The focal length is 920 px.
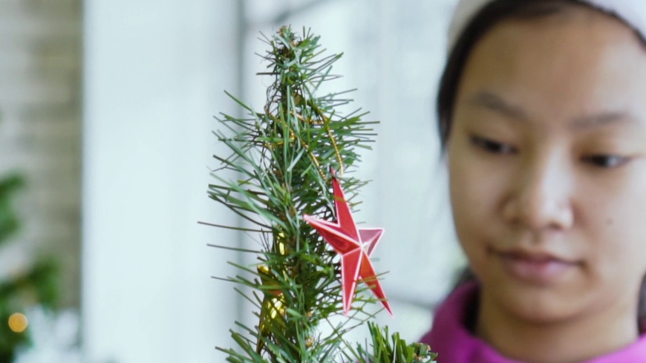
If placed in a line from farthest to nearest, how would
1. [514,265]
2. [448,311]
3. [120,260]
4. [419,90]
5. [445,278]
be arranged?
1. [120,260]
2. [419,90]
3. [445,278]
4. [448,311]
5. [514,265]

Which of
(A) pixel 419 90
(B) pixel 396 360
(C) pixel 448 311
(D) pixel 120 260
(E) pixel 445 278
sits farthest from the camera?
(D) pixel 120 260

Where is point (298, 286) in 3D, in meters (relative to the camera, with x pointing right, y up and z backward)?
(-0.01, -0.04, -0.33)

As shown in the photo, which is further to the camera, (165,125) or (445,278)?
(165,125)

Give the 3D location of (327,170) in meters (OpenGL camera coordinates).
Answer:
(0.00, 0.00, -0.34)

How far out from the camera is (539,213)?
2.14 ft

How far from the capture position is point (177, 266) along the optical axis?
3071 mm

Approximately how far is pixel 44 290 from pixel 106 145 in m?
0.78

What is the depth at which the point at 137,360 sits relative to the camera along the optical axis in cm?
303

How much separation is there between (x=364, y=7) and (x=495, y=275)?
1806mm

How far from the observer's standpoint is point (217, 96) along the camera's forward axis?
3124 millimetres

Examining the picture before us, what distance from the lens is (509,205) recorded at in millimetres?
672

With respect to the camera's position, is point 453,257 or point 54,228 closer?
point 453,257

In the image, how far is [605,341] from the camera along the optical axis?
75cm

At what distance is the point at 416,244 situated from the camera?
85.0 inches

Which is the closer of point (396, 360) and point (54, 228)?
point (396, 360)

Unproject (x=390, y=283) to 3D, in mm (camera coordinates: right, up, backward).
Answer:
(172, -262, -2334)

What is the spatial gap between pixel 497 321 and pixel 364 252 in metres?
0.47

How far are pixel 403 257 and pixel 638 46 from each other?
5.11 feet

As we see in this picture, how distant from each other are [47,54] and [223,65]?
0.60 metres

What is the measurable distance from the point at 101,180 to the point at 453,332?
2.33 metres

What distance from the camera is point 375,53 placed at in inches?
91.8

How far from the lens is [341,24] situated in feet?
8.47
